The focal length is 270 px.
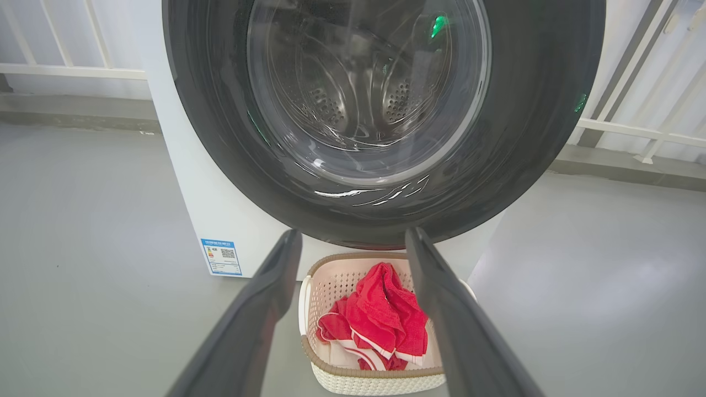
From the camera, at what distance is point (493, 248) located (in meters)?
0.885

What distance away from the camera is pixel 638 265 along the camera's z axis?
87.7 centimetres

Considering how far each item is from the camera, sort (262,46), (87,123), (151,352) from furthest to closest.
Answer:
(87,123)
(151,352)
(262,46)

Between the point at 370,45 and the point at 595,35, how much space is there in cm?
25.8

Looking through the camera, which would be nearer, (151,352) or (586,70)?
(586,70)

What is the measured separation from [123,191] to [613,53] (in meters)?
2.154

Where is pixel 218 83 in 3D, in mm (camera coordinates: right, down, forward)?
(-194, -183, 372)

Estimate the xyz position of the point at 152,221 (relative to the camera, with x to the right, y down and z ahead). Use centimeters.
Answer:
(-63.8, 3.0, 82.2)

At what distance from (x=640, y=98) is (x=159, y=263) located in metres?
2.137

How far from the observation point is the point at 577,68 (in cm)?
27.7

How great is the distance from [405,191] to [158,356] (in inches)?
22.55

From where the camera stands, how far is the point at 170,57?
1.153 ft

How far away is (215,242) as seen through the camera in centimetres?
58.7

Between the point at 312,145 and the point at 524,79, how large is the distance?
0.319m

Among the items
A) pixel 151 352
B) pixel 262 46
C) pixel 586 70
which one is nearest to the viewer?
pixel 586 70

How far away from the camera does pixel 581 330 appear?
0.651m

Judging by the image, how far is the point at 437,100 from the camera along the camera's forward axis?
0.409 meters

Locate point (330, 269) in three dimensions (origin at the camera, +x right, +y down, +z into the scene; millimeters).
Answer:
(-52, 124, 569)

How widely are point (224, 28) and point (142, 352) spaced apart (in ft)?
1.975

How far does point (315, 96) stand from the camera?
43.5cm

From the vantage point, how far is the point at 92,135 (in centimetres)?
122.9

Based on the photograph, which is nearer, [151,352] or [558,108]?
[558,108]

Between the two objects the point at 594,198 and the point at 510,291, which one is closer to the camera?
the point at 510,291
